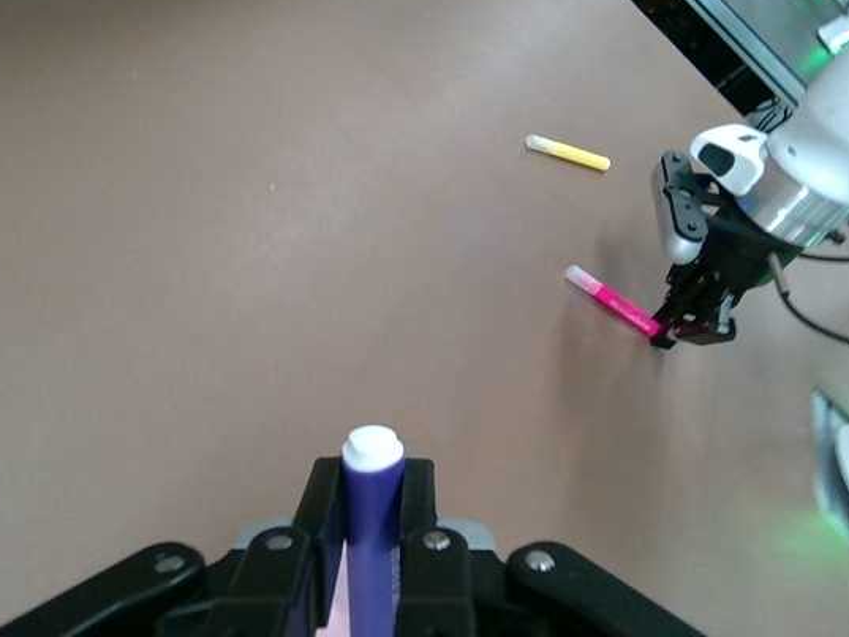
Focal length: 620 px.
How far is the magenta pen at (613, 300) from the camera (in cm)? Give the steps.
Actual size ≈ 11.7 cm
Edges: (567, 269), (658, 332)
Size in the image = sqrt((658 - 567)^2 + (332 - 269)^2) = 111 px
Distance = focal length * actual size / size in the image = 620 * 11.7 / 111 = 65.4 cm
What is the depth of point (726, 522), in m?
0.560
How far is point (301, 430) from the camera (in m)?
0.389
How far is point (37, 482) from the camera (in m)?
0.303
